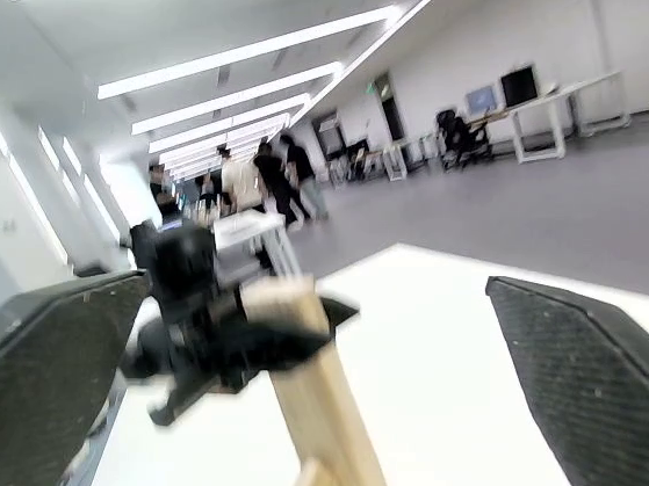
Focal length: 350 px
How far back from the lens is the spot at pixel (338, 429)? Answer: The depth is 196mm.
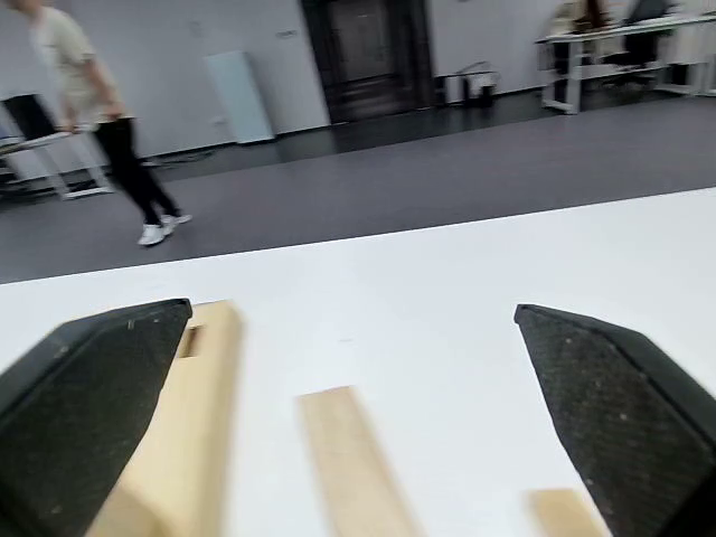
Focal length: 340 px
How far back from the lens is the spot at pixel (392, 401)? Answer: The depth is 209mm.
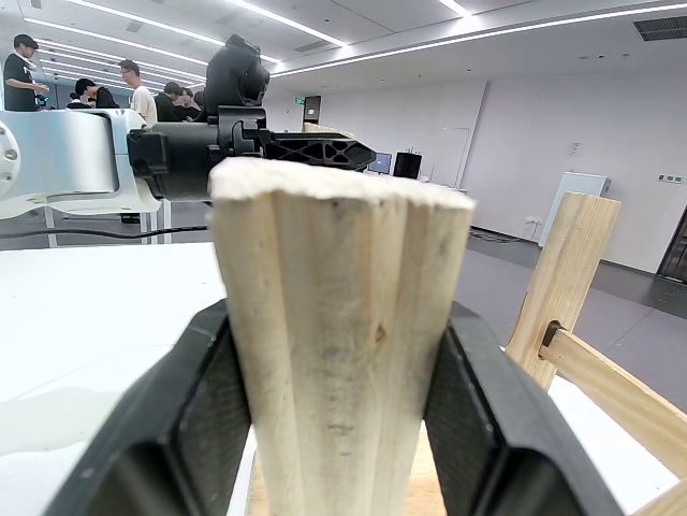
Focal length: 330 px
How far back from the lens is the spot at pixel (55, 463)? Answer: The depth is 216mm.
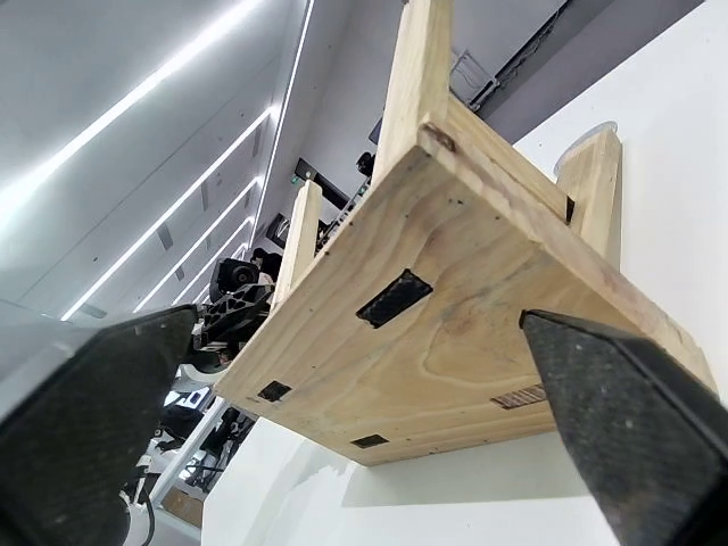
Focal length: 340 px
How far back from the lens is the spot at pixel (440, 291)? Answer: The depth is 127mm.
